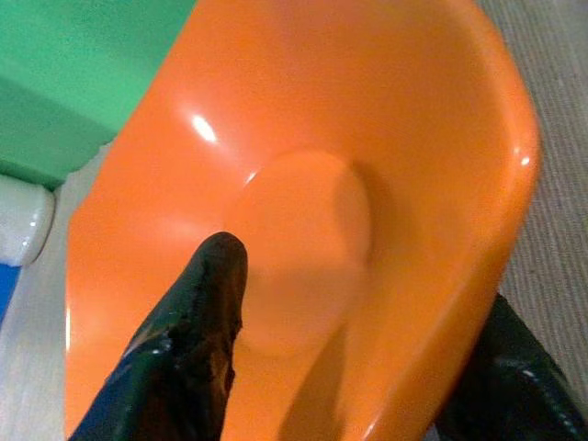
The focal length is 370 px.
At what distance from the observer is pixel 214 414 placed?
2.58 inches

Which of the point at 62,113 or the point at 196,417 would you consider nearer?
the point at 196,417

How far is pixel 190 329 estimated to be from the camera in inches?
2.59

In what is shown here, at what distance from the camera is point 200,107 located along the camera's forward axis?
0.182 m

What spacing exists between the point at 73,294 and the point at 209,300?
0.150 metres

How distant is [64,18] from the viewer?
26.1 cm

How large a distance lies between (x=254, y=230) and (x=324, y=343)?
68mm

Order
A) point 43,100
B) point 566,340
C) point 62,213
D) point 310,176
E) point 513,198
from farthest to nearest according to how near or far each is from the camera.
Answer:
point 62,213
point 43,100
point 310,176
point 566,340
point 513,198

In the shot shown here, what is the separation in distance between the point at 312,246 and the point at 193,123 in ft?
0.299

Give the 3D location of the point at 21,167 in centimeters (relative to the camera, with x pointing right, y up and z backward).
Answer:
(-34.1, 6.3, -46.7)

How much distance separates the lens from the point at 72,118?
1.198 feet

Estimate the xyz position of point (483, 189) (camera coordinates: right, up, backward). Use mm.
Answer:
(31, 5, -61)

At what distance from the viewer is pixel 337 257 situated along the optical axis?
0.449 ft

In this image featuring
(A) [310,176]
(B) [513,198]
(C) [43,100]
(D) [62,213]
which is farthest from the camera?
(D) [62,213]

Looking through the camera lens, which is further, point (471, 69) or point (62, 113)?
point (62, 113)

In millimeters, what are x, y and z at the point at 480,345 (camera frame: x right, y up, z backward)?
(32, -22, -64)

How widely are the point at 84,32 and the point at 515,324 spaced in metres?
0.319

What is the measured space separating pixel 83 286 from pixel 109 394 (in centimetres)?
15.0

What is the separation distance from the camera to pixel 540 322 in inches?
3.77

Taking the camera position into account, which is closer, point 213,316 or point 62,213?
point 213,316

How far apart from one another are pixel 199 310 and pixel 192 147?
13.4 cm

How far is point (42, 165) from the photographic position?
460 millimetres

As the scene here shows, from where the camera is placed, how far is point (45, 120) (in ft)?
1.215
